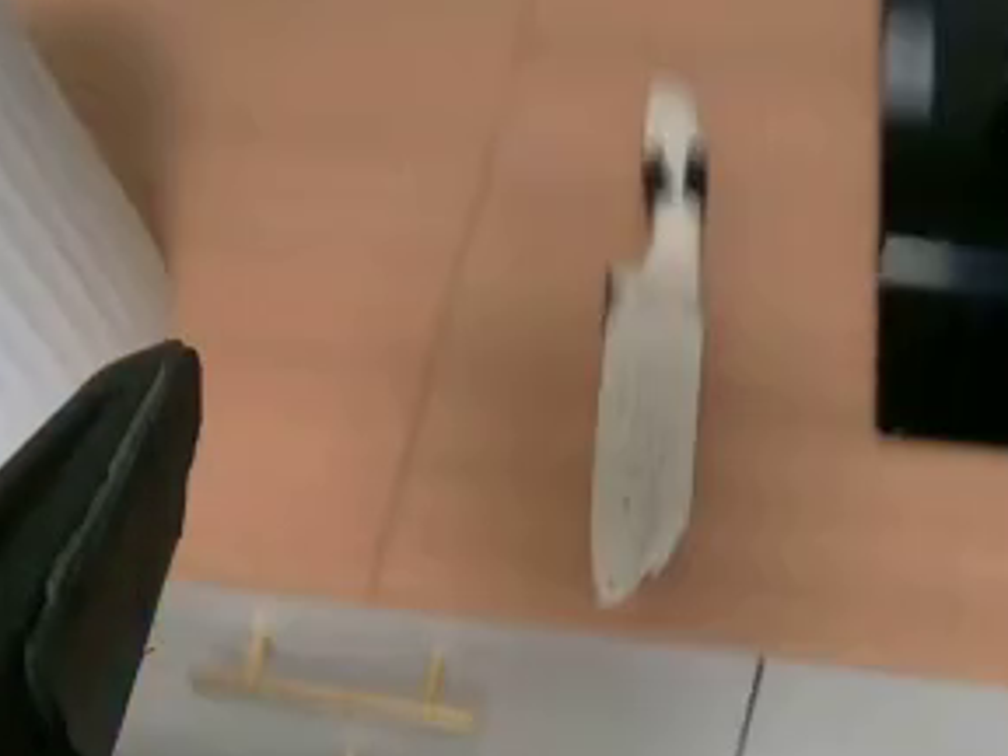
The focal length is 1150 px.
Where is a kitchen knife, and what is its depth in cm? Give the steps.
Location: (642, 400)
Endpoints: (605, 342), (706, 349)
Apparent size = √((706 - 605)² + (349 - 342)²) = 101 px
Actual size ≈ 4.0 cm
Distance from the camera = focal length × actual size / apparent size = 1150 × 4.0 / 101 = 45.5 cm
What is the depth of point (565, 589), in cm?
41.4
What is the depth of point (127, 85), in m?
0.565
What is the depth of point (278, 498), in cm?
44.0
